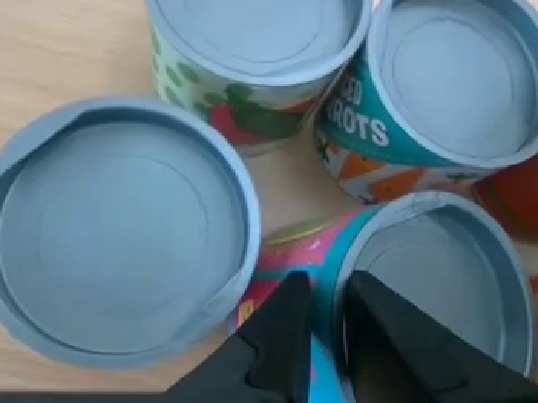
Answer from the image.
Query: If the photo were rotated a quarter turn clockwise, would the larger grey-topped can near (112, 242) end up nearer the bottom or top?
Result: Top.
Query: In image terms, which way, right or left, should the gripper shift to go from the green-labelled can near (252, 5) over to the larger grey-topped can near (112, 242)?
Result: Left.
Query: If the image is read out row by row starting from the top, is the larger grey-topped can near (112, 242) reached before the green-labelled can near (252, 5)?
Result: No.
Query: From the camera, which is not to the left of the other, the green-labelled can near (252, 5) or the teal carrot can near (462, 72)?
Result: The teal carrot can.
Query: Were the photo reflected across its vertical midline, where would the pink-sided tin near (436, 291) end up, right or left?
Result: Left.
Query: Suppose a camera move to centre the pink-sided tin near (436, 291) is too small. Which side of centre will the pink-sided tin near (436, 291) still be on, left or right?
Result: Right.
